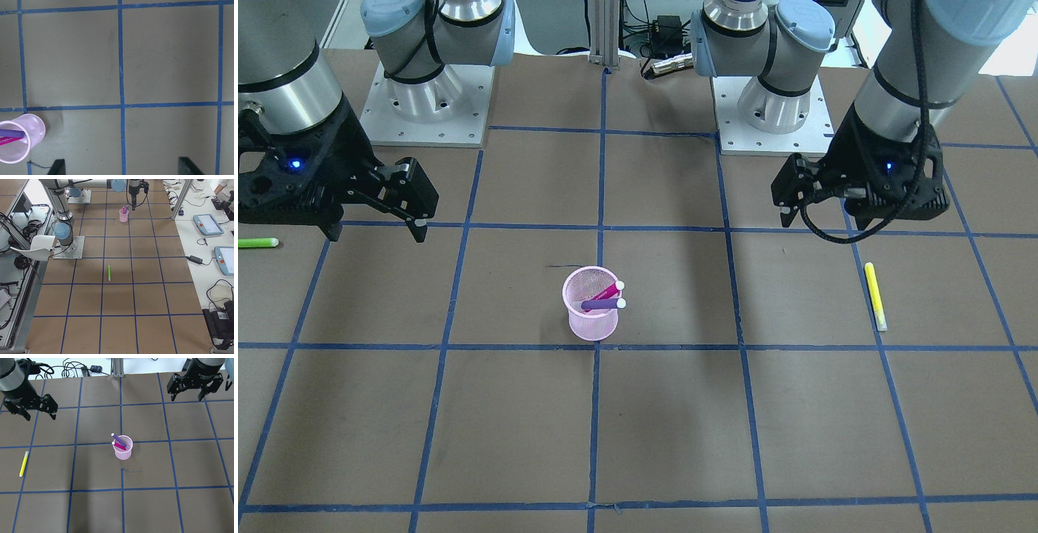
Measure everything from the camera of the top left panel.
What lateral offset do the fingertips have to make up to be aligned with the cup at (36,128)? Answer: left 6.9 in
How far forward of the tool tip is the cup at (36,128), along the tool axis? Answer: 10.5 in
